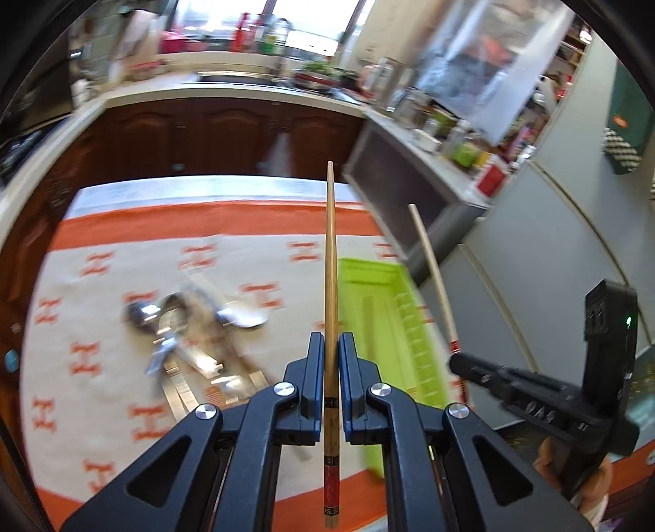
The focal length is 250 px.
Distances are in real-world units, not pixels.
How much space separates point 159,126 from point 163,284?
771 mm

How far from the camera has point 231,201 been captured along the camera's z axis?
433mm

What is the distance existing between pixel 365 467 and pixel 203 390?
20.8 centimetres

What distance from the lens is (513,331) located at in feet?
1.708

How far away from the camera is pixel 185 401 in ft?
0.720

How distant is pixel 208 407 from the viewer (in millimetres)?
68

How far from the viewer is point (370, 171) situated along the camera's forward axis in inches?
38.20

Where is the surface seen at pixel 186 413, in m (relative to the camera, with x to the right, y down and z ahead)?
(-0.150, 0.147, 0.212)

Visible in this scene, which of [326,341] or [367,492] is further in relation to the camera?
[367,492]

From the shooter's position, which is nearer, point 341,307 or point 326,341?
point 326,341

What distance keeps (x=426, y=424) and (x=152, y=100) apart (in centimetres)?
104.2

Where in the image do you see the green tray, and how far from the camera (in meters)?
(389, 327), 0.374 meters

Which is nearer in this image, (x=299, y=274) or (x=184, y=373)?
(x=184, y=373)

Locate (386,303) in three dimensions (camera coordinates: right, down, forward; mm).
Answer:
(99, 43, 402)

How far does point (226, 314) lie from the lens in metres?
0.299

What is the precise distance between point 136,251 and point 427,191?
2.590 ft

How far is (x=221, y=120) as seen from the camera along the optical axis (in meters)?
0.756

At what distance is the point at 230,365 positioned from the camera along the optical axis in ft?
0.867
